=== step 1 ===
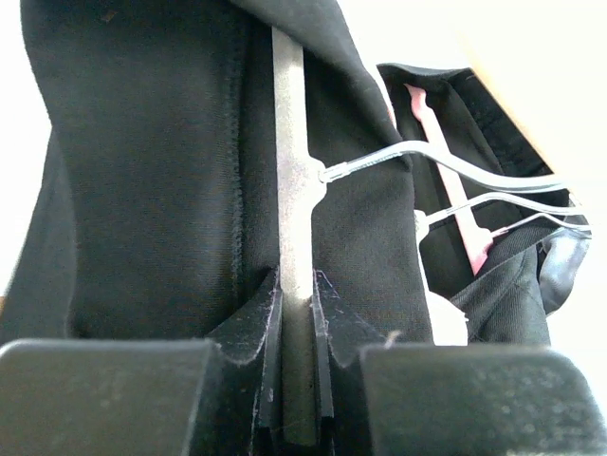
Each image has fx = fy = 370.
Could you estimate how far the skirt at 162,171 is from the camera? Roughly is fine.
From the lens, the skirt at 162,171 is about 0.13 metres away.
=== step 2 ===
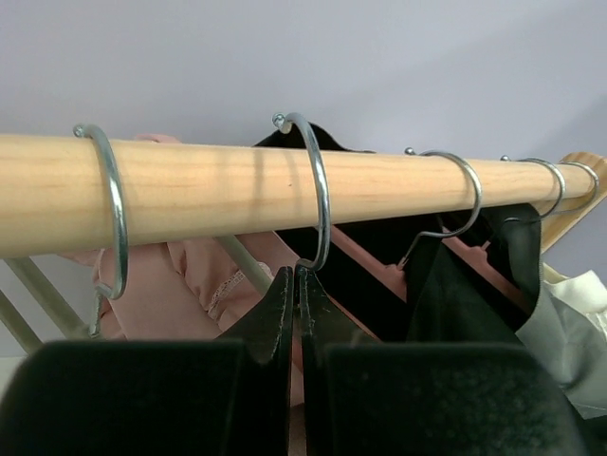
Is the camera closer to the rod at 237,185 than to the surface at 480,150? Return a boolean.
true
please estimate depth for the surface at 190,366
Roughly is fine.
The estimated depth of the surface at 190,366 from the camera is 0.04 metres.
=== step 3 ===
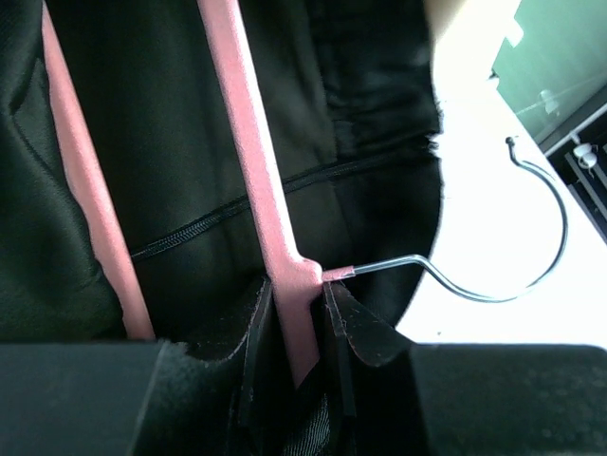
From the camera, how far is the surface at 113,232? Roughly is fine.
Looking through the camera, the surface at 113,232 is about 0.12 metres away.
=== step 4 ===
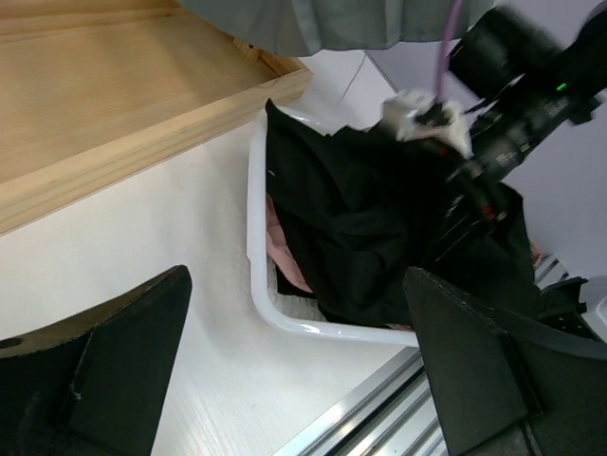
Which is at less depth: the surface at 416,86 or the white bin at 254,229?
Between the surface at 416,86 and the white bin at 254,229, the one closer to the camera is the white bin at 254,229.
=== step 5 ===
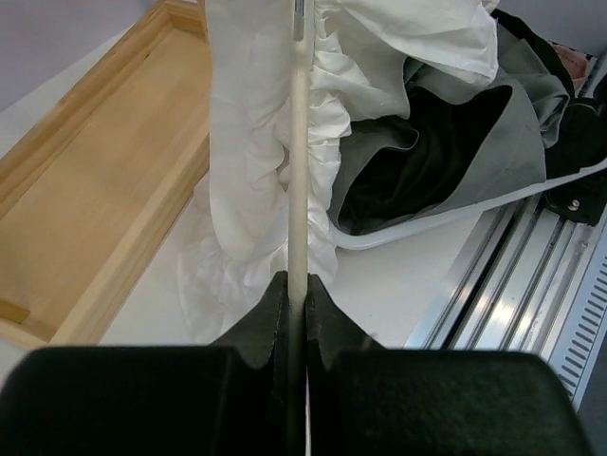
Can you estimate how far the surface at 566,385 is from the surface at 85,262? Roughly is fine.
A string stretched from the surface at 85,262 to the surface at 566,385 would measure 0.56 metres.
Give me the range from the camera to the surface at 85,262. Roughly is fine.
Relative to the camera, the surface at 85,262 sits at a depth of 0.45 metres.
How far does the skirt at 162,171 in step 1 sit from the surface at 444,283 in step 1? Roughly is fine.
The distance of the surface at 444,283 in step 1 from the skirt at 162,171 in step 1 is about 0.21 metres.
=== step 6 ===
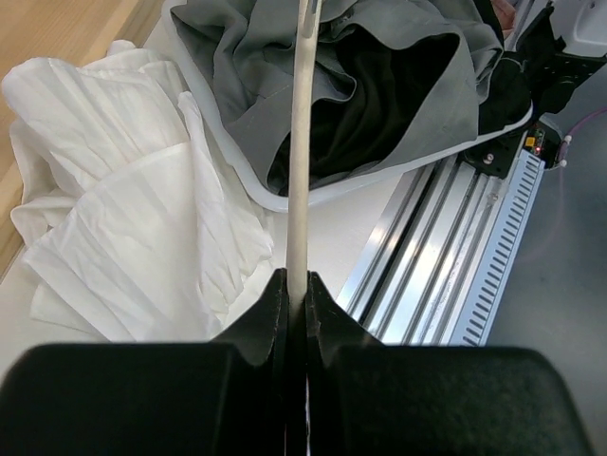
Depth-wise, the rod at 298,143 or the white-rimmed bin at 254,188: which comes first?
Between the rod at 298,143 and the white-rimmed bin at 254,188, the one more in the foreground is the rod.
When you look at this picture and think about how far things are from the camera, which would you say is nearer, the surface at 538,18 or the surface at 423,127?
Of the surface at 538,18 and the surface at 423,127, the camera is closer to the surface at 423,127.
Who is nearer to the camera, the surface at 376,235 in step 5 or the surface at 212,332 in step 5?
Looking at the surface at 376,235 in step 5 and the surface at 212,332 in step 5, the camera sits closer to the surface at 376,235 in step 5.
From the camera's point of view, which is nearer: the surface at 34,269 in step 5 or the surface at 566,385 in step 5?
Comparing the surface at 34,269 in step 5 and the surface at 566,385 in step 5, the smaller distance from the camera belongs to the surface at 566,385 in step 5.
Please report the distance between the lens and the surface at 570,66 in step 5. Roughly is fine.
The surface at 570,66 in step 5 appears at a camera distance of 0.40 metres.
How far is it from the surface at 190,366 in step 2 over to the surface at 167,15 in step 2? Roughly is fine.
The vector from the surface at 190,366 in step 2 to the surface at 167,15 in step 2 has a length of 0.36 metres.
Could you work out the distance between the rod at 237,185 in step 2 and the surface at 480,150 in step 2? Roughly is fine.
The 3D distance between the rod at 237,185 in step 2 and the surface at 480,150 in step 2 comes to 0.49 metres.
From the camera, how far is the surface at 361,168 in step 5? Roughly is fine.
Relative to the camera, the surface at 361,168 in step 5 sits at a depth of 0.32 metres.
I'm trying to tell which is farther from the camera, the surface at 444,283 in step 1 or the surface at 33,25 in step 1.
Comparing how far the surface at 444,283 in step 1 and the surface at 33,25 in step 1 are from the camera, the farther is the surface at 444,283 in step 1.
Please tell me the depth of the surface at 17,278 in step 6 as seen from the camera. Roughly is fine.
Seen from the camera, the surface at 17,278 in step 6 lies at a depth of 0.35 metres.
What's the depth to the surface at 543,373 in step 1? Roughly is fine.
The surface at 543,373 in step 1 is at a depth of 0.03 metres.
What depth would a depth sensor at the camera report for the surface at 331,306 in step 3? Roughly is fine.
The surface at 331,306 in step 3 appears at a camera distance of 0.10 metres.
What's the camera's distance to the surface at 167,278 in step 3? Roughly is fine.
In camera coordinates, the surface at 167,278 in step 3 has a depth of 0.13 metres.
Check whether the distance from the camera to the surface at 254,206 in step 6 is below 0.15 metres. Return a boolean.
false
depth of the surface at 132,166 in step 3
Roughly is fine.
The scene depth at the surface at 132,166 in step 3 is 0.12 metres.
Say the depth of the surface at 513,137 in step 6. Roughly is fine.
Along the camera's viewing axis, the surface at 513,137 in step 6 is 0.51 metres out.
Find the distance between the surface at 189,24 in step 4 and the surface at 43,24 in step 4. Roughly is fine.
The vector from the surface at 189,24 in step 4 to the surface at 43,24 in step 4 has a length of 0.21 metres.
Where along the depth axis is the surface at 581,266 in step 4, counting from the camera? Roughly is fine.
The image puts the surface at 581,266 in step 4 at a depth of 0.70 metres.
